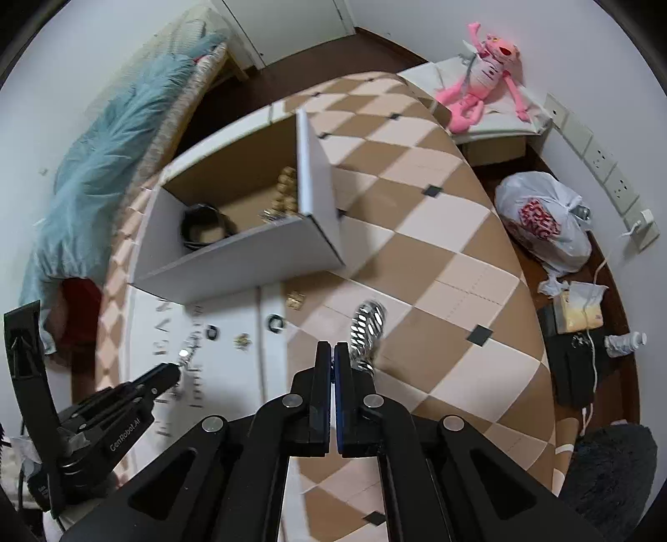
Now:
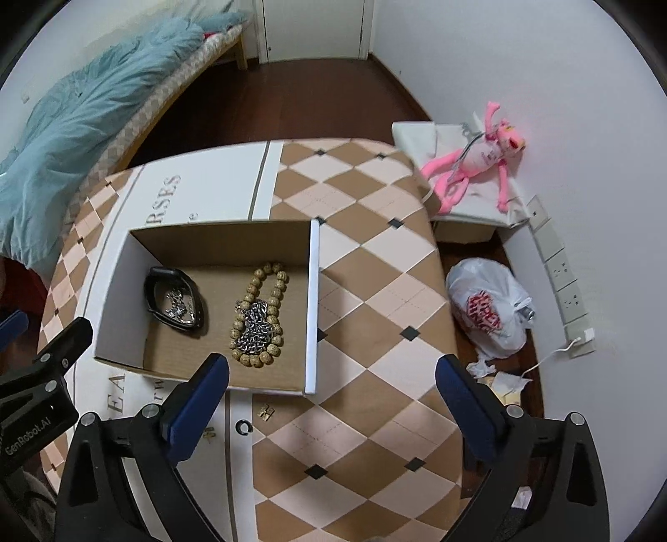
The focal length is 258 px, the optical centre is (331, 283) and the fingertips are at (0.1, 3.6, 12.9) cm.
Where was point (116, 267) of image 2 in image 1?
[151, 214]
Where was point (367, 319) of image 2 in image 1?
[386, 190]
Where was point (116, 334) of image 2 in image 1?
[154, 262]
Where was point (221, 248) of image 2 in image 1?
[239, 172]
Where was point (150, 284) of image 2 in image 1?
[186, 227]
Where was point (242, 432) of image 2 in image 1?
[273, 329]
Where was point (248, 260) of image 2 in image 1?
[269, 177]
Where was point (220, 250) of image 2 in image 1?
[239, 175]
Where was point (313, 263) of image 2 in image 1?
[304, 138]
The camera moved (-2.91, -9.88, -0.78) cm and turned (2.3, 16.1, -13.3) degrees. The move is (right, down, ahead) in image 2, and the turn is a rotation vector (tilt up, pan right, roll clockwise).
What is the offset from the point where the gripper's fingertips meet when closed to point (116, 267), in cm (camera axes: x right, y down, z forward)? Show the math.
Same point in image 1: (151, 214)
Lens distortion: too large to triangulate
Estimated depth ~ 16.4 cm
Right of the camera ~ -18.6 cm
Down from the camera ~ -1.4 cm
From the fingertips = (right, down, depth) - fingertips = (-18.6, -1.4, 16.4) - (0.1, 3.6, 12.9) = (-18.7, -5.0, 3.5) cm
Between the fingers? no
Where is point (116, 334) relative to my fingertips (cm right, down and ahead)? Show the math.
Same point in image 1: (154, 262)
Lens distortion: too large to triangulate
Estimated depth ~ 16.2 cm
Right of the camera ~ -18.6 cm
Down from the camera ~ 4.4 cm
From the fingertips = (right, down, depth) - fingertips = (-18.6, 4.4, 16.2) - (0.1, 3.6, 12.9) = (-18.7, 0.8, 3.3) cm
Between the fingers? no
